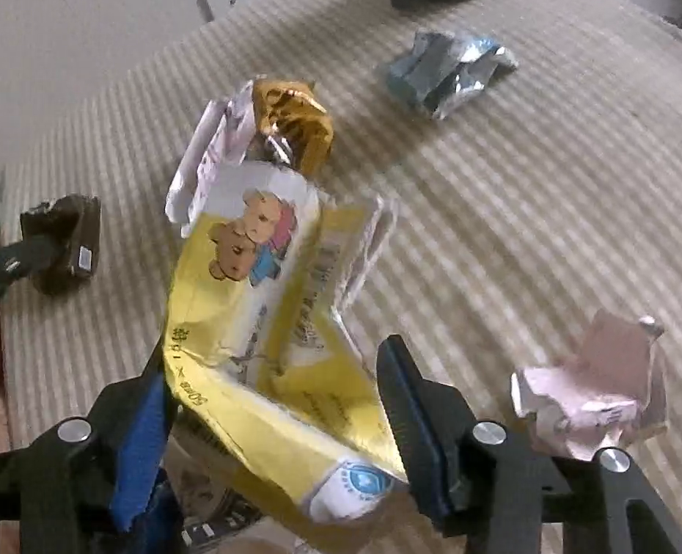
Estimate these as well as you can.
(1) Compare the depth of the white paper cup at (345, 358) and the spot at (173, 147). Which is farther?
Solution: I can't see the white paper cup here.
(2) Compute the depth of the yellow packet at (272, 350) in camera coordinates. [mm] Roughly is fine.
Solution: The depth at the yellow packet at (272, 350) is 123 mm.
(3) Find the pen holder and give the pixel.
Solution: There isn't a pen holder in this view.
